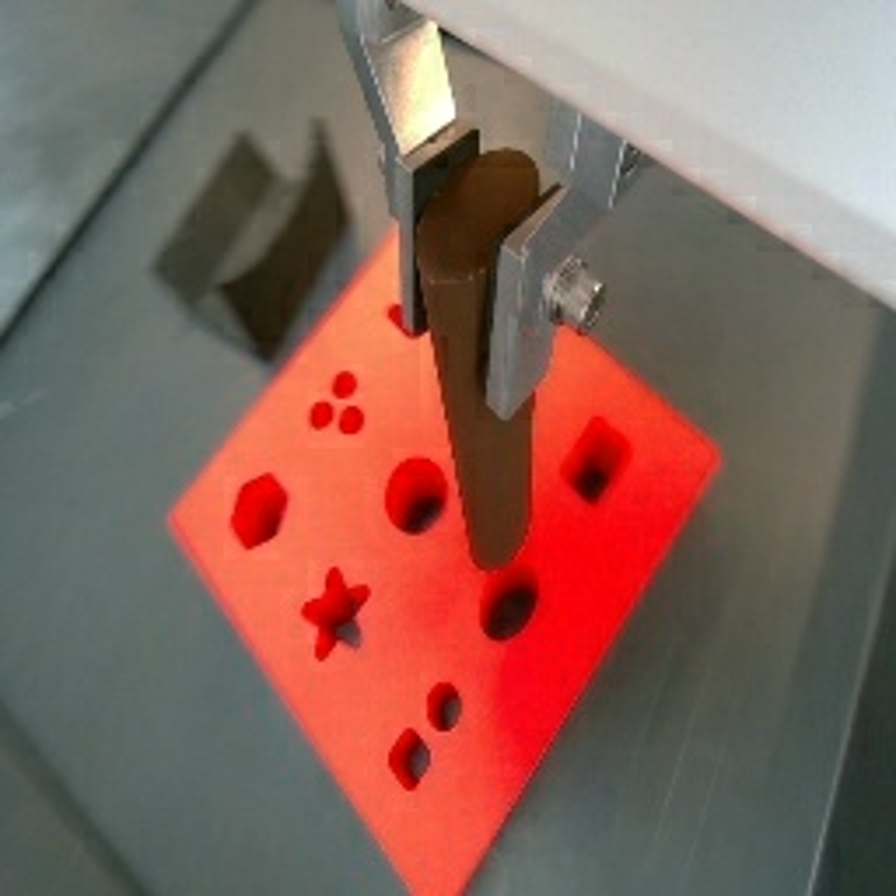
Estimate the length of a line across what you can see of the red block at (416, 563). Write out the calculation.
Actual size ≈ 23.4 cm
Edges: (227, 445), (592, 673)
Apparent size = √((592 − 227)² + (673 − 445)²) = 430 px
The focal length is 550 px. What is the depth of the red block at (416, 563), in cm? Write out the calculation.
Depth = focal length × actual size / apparent size = 550 × 23.4 / 430 = 29.9 cm
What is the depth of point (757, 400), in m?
0.35
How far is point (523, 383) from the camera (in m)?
0.13
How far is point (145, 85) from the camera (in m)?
0.54
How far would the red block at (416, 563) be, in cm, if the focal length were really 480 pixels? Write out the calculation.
Depth = focal length × actual size / apparent size = 480 × 23.4 / 430 = 26.1 cm
